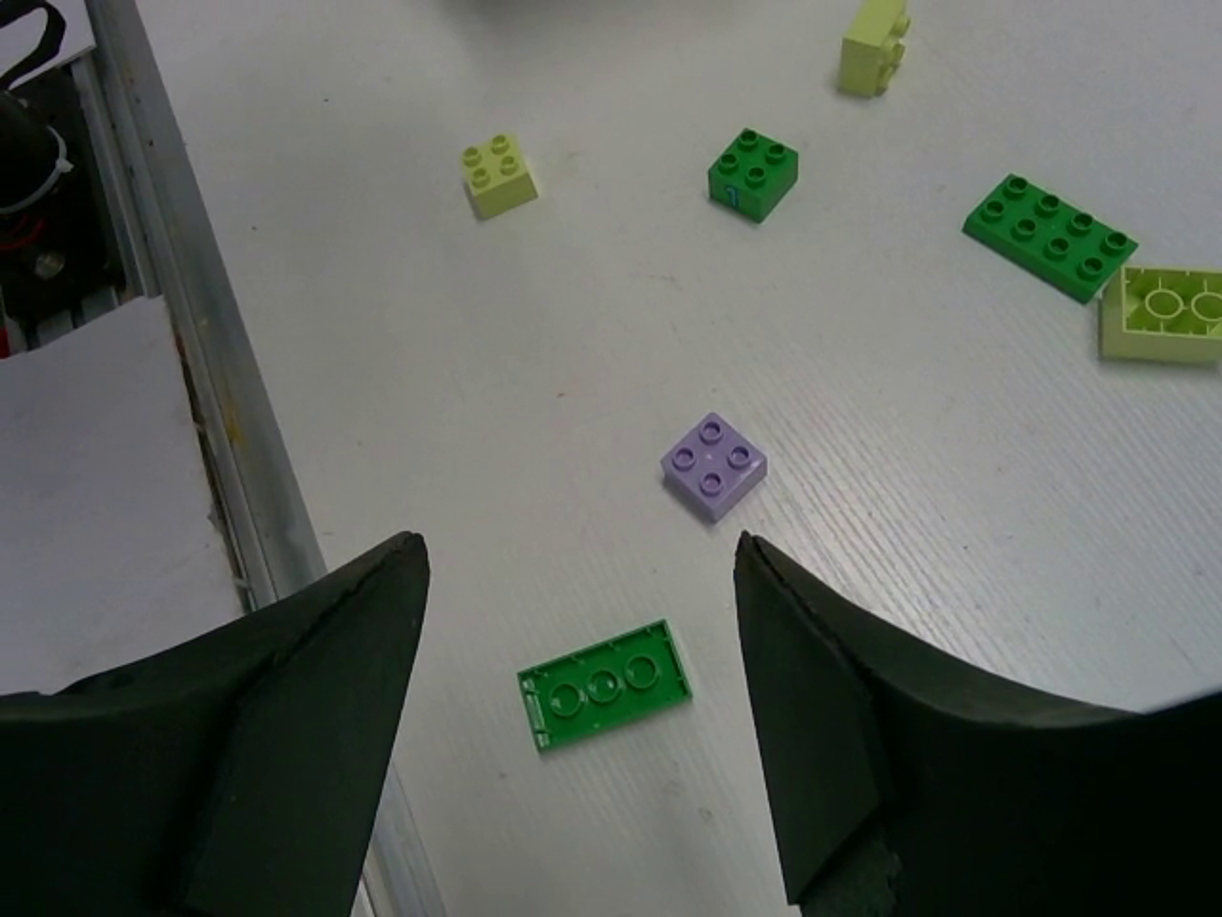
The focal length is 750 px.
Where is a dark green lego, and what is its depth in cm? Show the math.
Pixel: (753, 172)
Endpoints: (733, 209), (772, 139)
Apparent size = √((772 - 733)² + (209 - 139)²) = 80 px
Actual size ≈ 3.6 cm
Depth = focal length × actual size / apparent size = 750 × 3.6 / 80 = 33.8 cm
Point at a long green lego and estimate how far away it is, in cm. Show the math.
Pixel: (579, 696)
Endpoints: (527, 714), (678, 659)
Apparent size = √((678 - 527)² + (714 - 659)²) = 161 px
Actual size ≈ 6.4 cm
Depth = focal length × actual size / apparent size = 750 × 6.4 / 161 = 29.8 cm
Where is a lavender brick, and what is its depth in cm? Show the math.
Pixel: (715, 467)
Endpoints: (685, 438), (743, 496)
Apparent size = √((743 - 685)² + (496 - 438)²) = 82 px
Actual size ≈ 3.4 cm
Depth = focal length × actual size / apparent size = 750 × 3.4 / 82 = 31.1 cm
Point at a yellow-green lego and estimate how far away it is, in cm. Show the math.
Pixel: (499, 180)
Endpoints: (483, 145), (509, 208)
Apparent size = √((509 - 483)² + (208 - 145)²) = 68 px
Actual size ≈ 3.6 cm
Depth = focal length × actual size / apparent size = 750 × 3.6 / 68 = 39.7 cm
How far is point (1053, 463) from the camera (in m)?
0.301
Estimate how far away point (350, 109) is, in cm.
45.3
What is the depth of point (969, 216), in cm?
33.8
